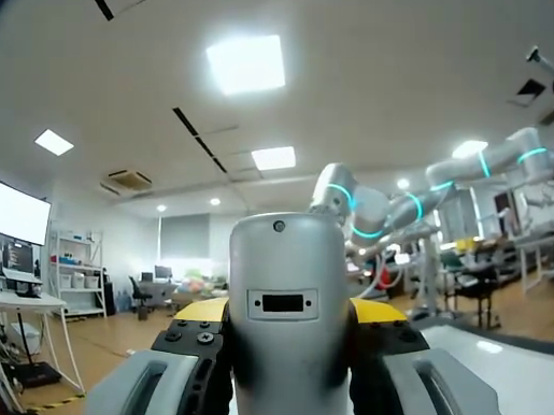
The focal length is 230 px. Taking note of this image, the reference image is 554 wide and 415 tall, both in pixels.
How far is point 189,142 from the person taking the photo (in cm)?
279.3

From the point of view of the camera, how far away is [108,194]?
13.058ft

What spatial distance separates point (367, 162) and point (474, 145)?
2355 mm

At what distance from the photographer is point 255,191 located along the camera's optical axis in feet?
14.85

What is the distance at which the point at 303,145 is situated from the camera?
3159mm

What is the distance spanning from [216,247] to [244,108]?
12.281 feet

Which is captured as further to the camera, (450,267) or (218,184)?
(218,184)

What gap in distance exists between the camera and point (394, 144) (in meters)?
3.15

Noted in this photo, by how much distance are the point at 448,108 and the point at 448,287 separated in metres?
2.36

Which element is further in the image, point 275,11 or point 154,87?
point 154,87

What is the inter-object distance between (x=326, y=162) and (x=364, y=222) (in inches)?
128.88

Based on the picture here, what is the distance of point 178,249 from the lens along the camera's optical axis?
529.2 cm

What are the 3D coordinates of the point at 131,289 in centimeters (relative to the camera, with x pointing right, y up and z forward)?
(-352.3, -197.4, 442.2)

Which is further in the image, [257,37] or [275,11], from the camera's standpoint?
[257,37]

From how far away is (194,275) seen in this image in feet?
6.93

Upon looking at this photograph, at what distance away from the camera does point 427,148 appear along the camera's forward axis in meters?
3.23

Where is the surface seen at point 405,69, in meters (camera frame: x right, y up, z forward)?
(1.256, 1.391, 1.707)

